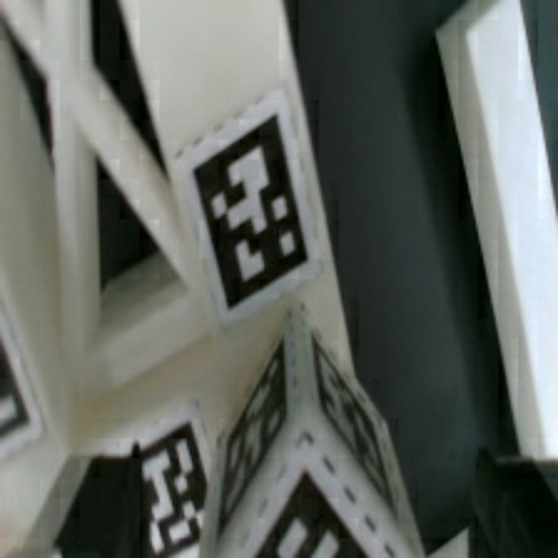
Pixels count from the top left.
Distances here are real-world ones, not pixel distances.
* **Euclidean distance pixel 369,190 to pixel 387,340:** 4.6 cm
* **camera depth of pixel 369,190:** 18.9 cm
* **pixel 439,83 → pixel 66,452 length:** 16.8 cm
* **lens-to-pixel 387,340 distance:** 20.4 cm
* **pixel 128,417 camera distance:** 9.8 cm
* **3D dist pixel 128,417 to pixel 484,245:** 16.7 cm
* **camera range to pixel 439,83:** 18.1 cm
